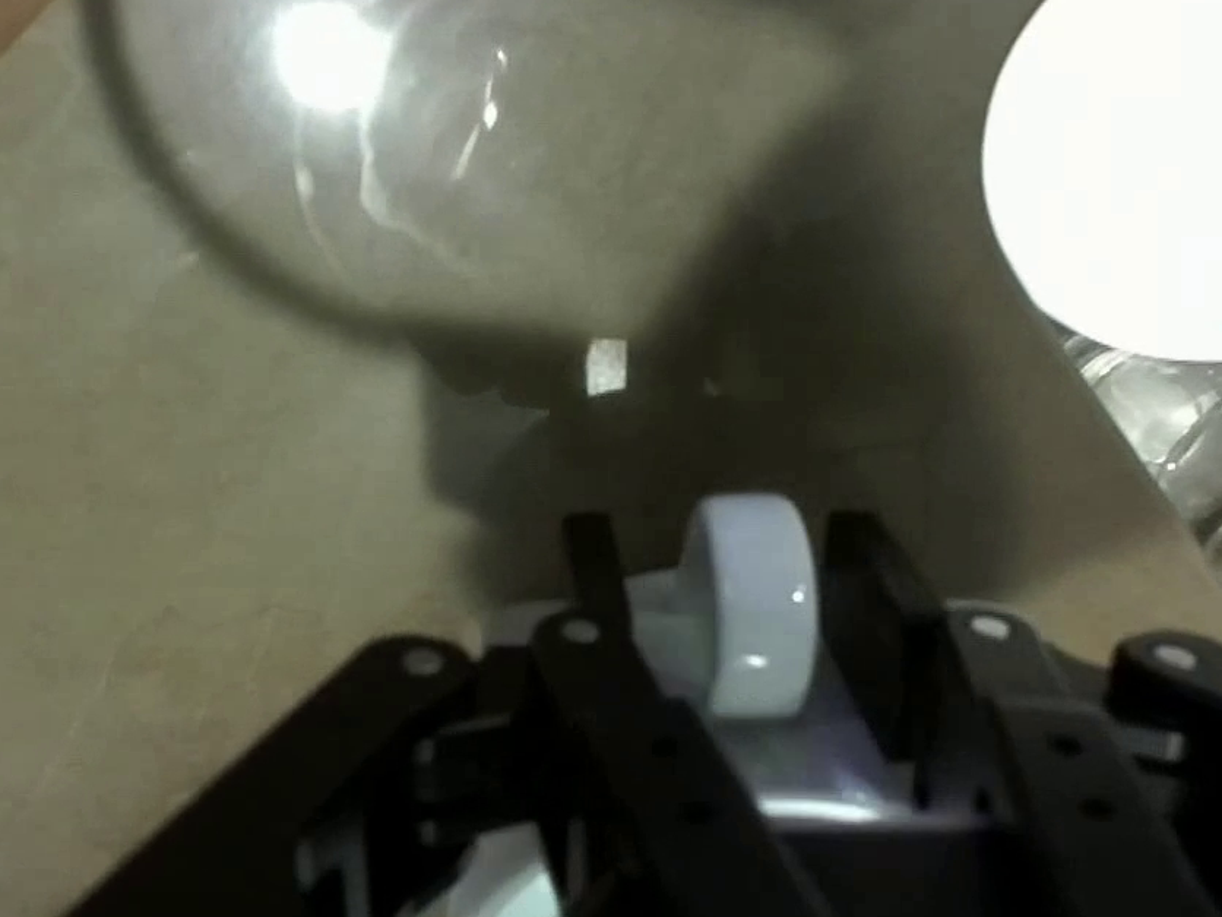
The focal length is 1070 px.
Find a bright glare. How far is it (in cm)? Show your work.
Location: (328, 46)
Opposite edges: (274, 57), (389, 57)
Size in pixels = 389 - 274 = 115 px
Physical size ≈ 1.7 cm
Depth = focal length × physical size / size in pixels = 1070 × 1.7 / 115 = 15.8 cm
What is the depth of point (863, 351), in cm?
18.4
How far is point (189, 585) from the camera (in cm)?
20.3
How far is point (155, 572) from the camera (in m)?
0.201
